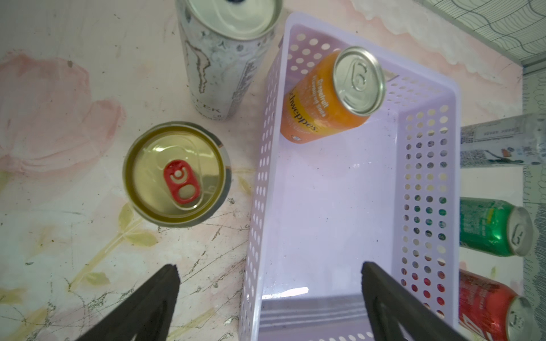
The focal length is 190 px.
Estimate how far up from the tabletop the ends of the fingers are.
To bring its tips level with the tabletop, the hand must descend 5.7 inches.
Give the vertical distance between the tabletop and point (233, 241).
Point (233, 241) is 0.0 inches above the tabletop.
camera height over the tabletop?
The camera is 9.4 inches above the tabletop.
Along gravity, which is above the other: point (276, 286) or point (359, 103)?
The one that's higher is point (359, 103).
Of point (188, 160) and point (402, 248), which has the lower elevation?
The one that's lower is point (402, 248).
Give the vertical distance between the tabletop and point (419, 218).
Measured up from the tabletop, point (419, 218) is at 1.4 inches.
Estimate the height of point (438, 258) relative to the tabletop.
Relative to the tabletop, the height of point (438, 258) is 2.5 inches.
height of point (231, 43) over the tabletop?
Measured up from the tabletop, point (231, 43) is at 5.6 inches.
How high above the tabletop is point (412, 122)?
Point (412, 122) is 1.1 inches above the tabletop.
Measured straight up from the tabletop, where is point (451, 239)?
Measured up from the tabletop, point (451, 239) is at 3.1 inches.
